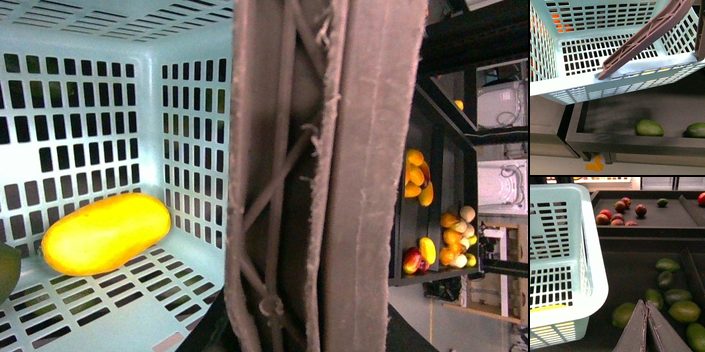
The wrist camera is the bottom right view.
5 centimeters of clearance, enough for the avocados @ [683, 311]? no
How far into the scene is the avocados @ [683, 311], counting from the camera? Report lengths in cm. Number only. 53.0
